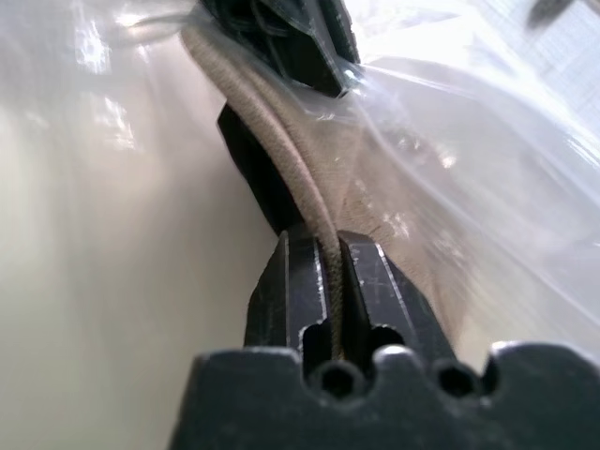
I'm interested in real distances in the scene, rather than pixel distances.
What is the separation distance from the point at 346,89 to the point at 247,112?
0.04 metres

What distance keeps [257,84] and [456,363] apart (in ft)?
0.29

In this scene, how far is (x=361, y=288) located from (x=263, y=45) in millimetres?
87

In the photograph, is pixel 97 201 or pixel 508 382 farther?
pixel 97 201

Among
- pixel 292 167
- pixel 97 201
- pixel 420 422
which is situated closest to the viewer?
pixel 420 422

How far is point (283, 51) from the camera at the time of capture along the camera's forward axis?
0.389ft

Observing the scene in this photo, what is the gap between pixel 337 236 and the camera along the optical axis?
0.284 ft

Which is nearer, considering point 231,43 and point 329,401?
point 329,401

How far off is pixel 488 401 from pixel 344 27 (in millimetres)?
117

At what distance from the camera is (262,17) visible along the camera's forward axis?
112 mm

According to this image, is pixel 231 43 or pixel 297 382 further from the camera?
pixel 231 43

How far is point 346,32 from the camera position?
125 millimetres

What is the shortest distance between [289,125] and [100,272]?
0.09 m

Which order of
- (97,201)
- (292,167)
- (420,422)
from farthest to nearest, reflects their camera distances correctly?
1. (97,201)
2. (292,167)
3. (420,422)

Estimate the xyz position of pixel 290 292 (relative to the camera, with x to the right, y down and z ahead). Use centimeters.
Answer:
(-0.1, 1.3, 6.9)

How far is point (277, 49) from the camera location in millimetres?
118

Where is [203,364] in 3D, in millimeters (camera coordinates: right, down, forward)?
(-14, 22, 58)

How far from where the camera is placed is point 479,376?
59mm

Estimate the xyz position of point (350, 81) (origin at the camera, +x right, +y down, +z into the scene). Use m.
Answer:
(0.019, -0.050, 0.129)

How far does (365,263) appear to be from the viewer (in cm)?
7.6

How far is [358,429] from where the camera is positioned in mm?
48

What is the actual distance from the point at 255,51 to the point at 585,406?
117 mm

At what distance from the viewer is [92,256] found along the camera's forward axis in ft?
0.46
